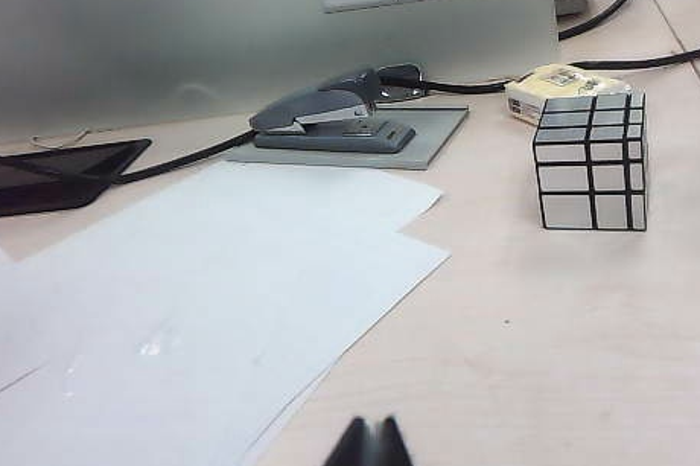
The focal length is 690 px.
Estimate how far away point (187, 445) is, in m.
0.307
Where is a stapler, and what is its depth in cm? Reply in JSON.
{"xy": [334, 118], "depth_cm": 52.2}
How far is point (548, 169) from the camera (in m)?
0.378
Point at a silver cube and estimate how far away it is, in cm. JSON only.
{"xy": [594, 162], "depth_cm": 36.7}
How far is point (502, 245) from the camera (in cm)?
39.2
